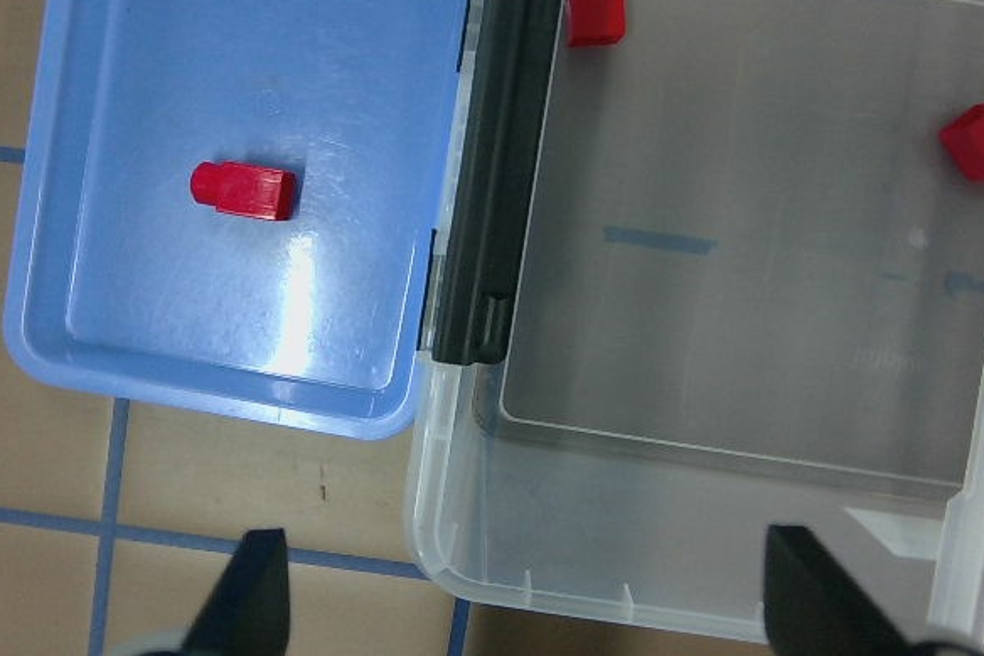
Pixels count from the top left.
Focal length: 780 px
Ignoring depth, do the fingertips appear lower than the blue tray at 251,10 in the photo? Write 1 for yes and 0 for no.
1.
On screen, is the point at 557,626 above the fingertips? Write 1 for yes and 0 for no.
0.
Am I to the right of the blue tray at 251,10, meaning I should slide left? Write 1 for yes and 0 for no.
1
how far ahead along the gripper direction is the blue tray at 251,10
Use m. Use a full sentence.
The axial distance from the jaws to the blue tray at 251,10 is 0.353 m.
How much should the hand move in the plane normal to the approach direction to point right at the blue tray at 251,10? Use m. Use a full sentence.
In gripper coordinates, pointing the fingers straight at the blue tray at 251,10 calls for a shift of 0.151 m to the left and 0.176 m up.
